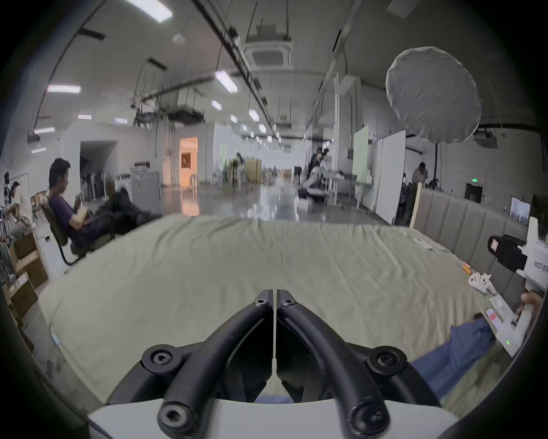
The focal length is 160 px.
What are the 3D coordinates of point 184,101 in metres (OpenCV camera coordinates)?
(-3.791, -5.017, 5.012)

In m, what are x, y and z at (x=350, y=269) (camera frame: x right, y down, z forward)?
(0.292, 0.188, 0.560)

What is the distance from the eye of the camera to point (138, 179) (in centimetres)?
174.8

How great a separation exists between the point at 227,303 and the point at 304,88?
301.97 inches

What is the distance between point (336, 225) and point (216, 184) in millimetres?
6397

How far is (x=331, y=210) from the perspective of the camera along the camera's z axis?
3530 millimetres

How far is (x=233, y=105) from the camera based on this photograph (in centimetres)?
606.3

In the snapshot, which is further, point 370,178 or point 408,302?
point 370,178

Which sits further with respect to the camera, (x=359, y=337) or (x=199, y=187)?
(x=199, y=187)

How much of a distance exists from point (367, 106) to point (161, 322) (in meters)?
7.768

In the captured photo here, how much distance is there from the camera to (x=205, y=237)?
76.8 centimetres

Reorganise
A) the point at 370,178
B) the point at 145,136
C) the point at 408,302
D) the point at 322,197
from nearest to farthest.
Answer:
1. the point at 408,302
2. the point at 370,178
3. the point at 322,197
4. the point at 145,136

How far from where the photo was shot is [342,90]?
3488 mm

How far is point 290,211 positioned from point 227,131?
6.047 metres

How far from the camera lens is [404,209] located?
4000 mm

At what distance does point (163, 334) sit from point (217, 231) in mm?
631

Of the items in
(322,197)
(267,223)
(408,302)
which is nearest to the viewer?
(408,302)

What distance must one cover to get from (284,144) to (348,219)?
5411 millimetres

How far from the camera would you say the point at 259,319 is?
0.076m

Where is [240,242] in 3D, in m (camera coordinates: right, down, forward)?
(-0.157, 0.104, 0.748)

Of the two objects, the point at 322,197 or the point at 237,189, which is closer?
the point at 322,197

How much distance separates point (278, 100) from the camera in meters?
6.238

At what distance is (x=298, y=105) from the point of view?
6.404m
